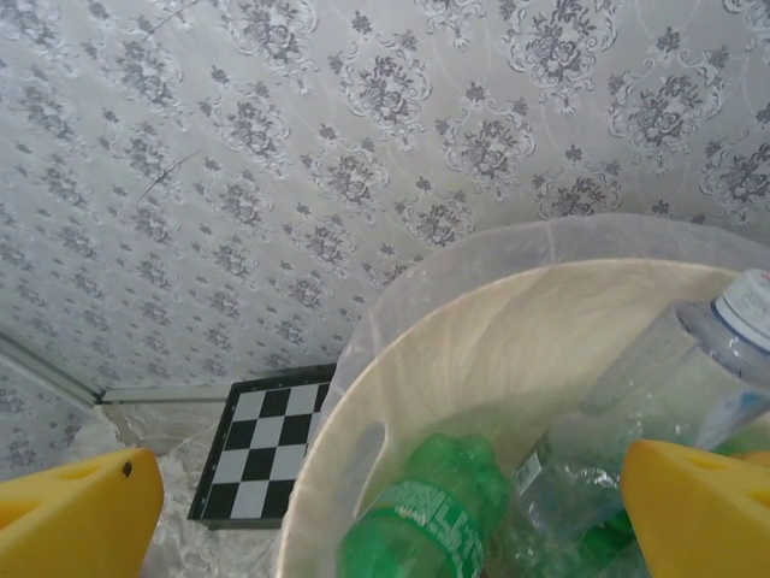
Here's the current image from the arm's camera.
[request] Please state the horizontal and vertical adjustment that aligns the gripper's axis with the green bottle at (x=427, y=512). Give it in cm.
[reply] To line the gripper up with the green bottle at (x=427, y=512) in its own frame, it should move 2 centimetres to the right and 11 centimetres down.
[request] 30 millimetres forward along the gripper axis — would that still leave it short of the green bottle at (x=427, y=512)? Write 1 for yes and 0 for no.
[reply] 1
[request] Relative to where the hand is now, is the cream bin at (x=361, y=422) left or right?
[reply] With respect to the fingers, the cream bin at (x=361, y=422) is located on the left.
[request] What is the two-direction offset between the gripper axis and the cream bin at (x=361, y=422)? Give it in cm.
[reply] The alignment correction needed for the cream bin at (x=361, y=422) in the tool frame is 1 centimetre to the left and 10 centimetres down.
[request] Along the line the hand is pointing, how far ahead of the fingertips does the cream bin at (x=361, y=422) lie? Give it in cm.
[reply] Projected onto the approach axis, the distance from the fingertips to the cream bin at (x=361, y=422) comes to 13 centimetres.
